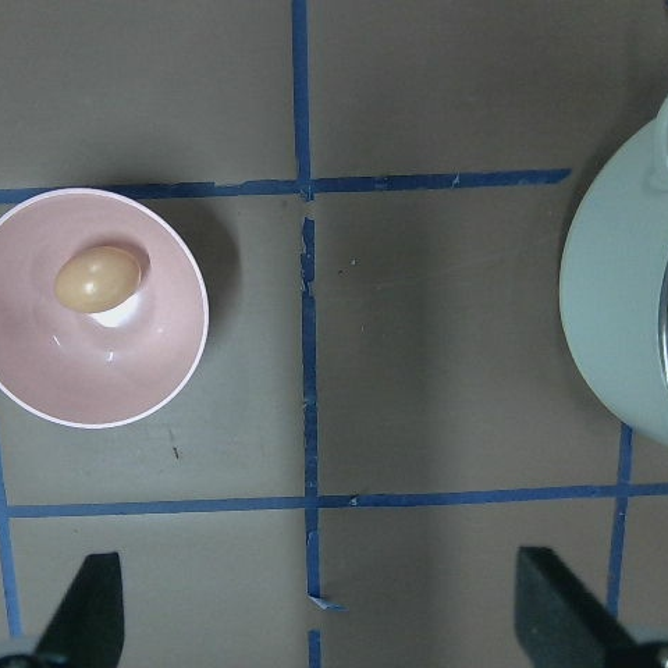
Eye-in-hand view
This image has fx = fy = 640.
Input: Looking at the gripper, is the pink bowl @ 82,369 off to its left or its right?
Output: left
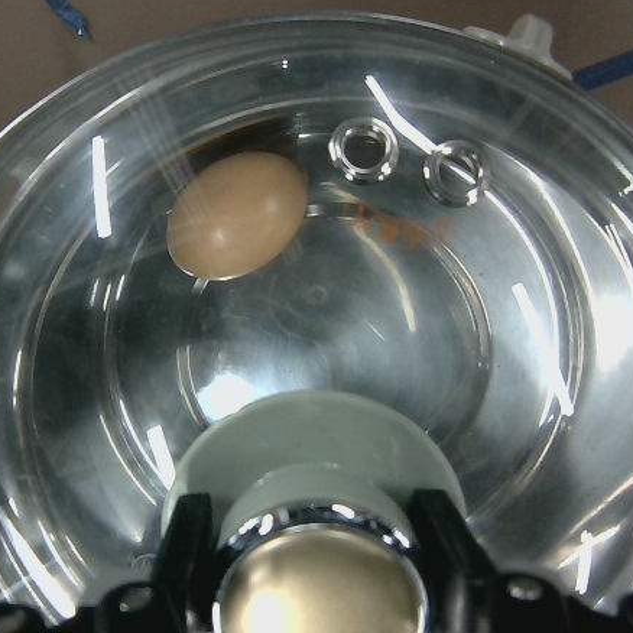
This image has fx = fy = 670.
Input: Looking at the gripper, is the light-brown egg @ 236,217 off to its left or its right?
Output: left
